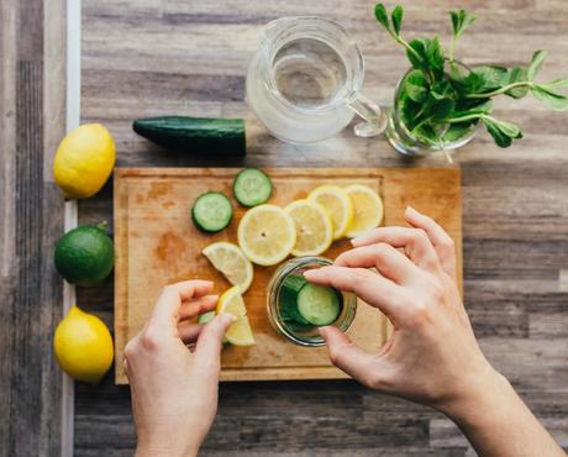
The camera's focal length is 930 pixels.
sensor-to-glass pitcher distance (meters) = 0.931
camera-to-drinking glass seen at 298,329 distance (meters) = 0.865
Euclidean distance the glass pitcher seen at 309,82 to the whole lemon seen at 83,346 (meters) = 0.341
